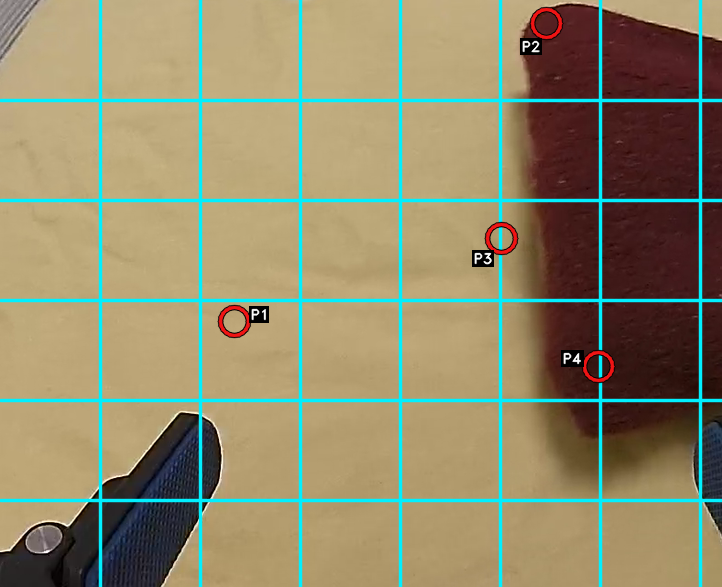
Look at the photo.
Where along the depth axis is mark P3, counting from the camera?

about 30.4 cm

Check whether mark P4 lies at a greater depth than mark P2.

no

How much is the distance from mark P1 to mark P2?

about 24.3 cm

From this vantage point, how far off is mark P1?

about 31.4 cm

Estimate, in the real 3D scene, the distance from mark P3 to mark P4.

about 10.9 cm

